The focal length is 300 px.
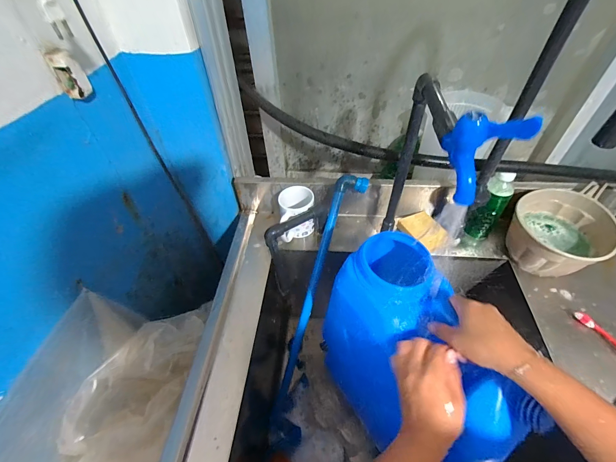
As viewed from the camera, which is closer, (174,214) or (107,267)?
(107,267)

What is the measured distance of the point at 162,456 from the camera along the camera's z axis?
1.436ft

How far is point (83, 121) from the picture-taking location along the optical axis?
0.456 metres

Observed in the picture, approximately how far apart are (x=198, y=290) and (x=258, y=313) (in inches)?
13.81

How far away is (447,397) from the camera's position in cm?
34.1

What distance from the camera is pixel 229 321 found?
1.874 feet

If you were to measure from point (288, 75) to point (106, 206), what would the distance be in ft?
1.464

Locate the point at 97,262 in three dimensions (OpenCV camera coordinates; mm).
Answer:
(-366, 54, 515)

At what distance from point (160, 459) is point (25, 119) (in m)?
0.511

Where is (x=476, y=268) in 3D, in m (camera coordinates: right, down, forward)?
(0.378, 0.085, 0.663)

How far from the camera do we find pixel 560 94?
0.623 meters

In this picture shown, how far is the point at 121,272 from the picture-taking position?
1.860 feet

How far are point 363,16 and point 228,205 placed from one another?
0.521 meters

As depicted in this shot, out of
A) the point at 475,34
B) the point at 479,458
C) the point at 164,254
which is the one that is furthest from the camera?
the point at 164,254

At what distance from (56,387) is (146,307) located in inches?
8.60

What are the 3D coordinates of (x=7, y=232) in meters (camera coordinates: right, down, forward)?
(-0.387, 0.002, 0.381)

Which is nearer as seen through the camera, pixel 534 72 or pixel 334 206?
pixel 534 72

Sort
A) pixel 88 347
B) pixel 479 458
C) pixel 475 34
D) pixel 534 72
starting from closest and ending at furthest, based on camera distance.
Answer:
pixel 479 458 < pixel 534 72 < pixel 88 347 < pixel 475 34

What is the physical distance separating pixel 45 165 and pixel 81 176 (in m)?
0.054

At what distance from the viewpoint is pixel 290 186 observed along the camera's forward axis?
67.5cm

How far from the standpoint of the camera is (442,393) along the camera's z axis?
34.2 cm

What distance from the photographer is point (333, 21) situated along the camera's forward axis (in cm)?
56.1

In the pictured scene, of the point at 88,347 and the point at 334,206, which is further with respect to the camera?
the point at 334,206
